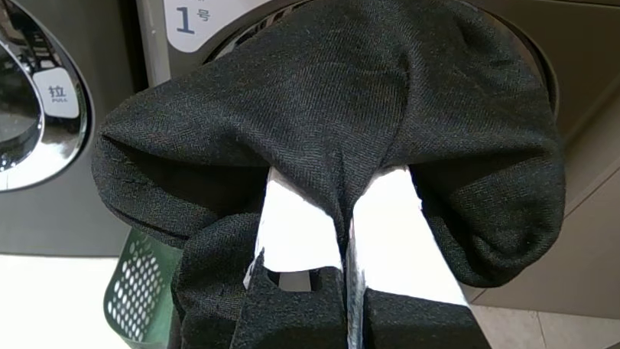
distance from camera to point (71,285) ... 45.5 inches.
camera range to point (572,228) ... 37.4 inches.
farther from lens, point (55,282) or point (601,203) ... Point (55,282).
sensor-to-point (86,40) distance ... 26.3 inches.
camera-to-point (591,284) distance ... 45.5 inches.
point (22,320) camera depth ... 43.0 inches.
Distance (point (55,282), point (86,40)) ... 28.0 inches.
